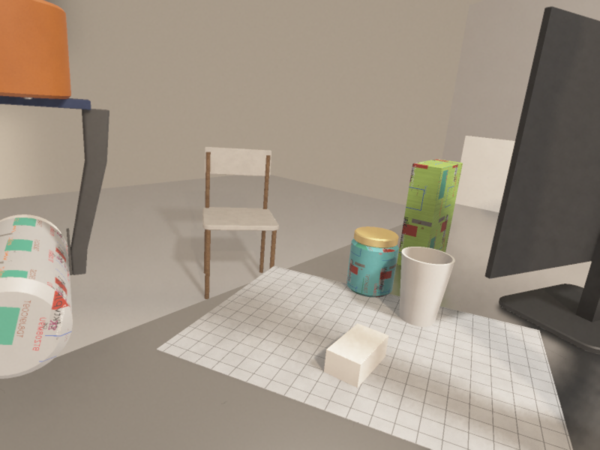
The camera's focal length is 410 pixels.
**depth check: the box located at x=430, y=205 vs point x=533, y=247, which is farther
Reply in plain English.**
the box located at x=430, y=205

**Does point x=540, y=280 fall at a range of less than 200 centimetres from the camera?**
yes

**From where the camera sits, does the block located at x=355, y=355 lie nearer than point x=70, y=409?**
no

